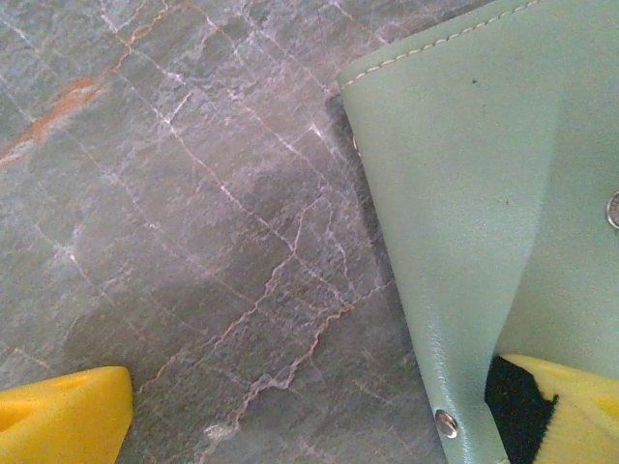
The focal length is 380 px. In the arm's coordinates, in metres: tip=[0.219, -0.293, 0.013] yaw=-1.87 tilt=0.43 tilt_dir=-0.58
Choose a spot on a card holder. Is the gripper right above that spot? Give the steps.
Card holder: at (465, 193)
Where the gripper would land: (307, 366)
Offset right in the image ≈ 0.034 m
Offset up in the image ≈ 0.043 m
Image right, in the arm's axes = (cos(yaw), sin(yaw)) = (cos(-1.87), sin(-1.87)) = (-0.295, -0.956)
Image up, in the arm's axes = (-sin(yaw), cos(yaw)) = (0.956, -0.295)
Move = offset right × image right + offset up × image up = 0.034 × (-0.295, -0.956) + 0.043 × (0.956, -0.295) = (0.031, -0.045) m
New position = tip + move = (0.219, -0.293) + (0.031, -0.045) = (0.250, -0.338) m
Distance to move = √(0.031² + (-0.045)²) = 0.055 m
Lined up (within 0.02 m)? 0.055 ≥ 0.02, so no
